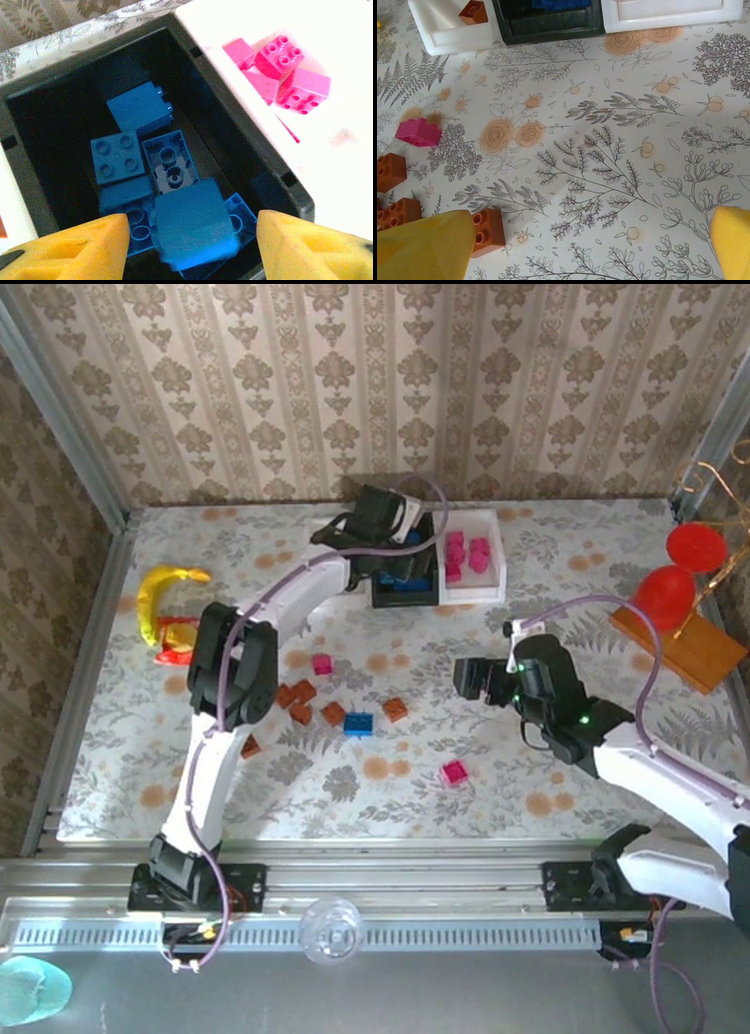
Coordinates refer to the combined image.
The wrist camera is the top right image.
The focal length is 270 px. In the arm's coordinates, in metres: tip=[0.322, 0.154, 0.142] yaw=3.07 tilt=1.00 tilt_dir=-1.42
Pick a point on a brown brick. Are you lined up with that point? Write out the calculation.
Brown brick: pixel (487, 231)
Where the gripper would land if lowered straight down: (649, 249)
Error right in the picture ≈ -0.129 m
Error up in the picture ≈ 0.018 m
Picture right, in the arm's axes = (cos(yaw), sin(yaw)) = (cos(3.07), sin(3.07)) = (-0.997, 0.072)
Picture up, in the arm's axes = (-sin(yaw), cos(yaw)) = (-0.072, -0.997)
Move = error right × picture right + error up × picture up = -0.129 × (-0.997, 0.072) + 0.018 × (-0.072, -0.997) = (0.127, -0.027) m
New position = tip + move = (0.322, 0.154) + (0.127, -0.027) = (0.449, 0.127) m
Distance to move = √(0.127² + (-0.027)²) = 0.130 m
Lined up (within 0.02 m)? 0.130 ≥ 0.02, so no
